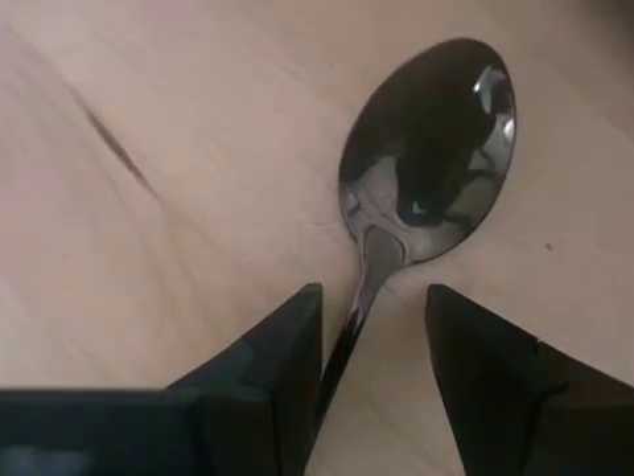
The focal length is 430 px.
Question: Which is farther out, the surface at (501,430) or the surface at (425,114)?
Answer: the surface at (425,114)

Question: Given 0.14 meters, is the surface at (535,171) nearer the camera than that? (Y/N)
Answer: Y

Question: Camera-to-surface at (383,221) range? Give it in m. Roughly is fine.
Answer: 0.10 meters

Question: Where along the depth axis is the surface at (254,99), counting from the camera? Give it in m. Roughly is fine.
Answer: 0.12 meters

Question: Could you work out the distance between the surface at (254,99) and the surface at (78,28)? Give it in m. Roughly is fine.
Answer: 0.05 meters

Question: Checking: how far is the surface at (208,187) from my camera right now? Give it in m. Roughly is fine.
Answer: 0.11 meters

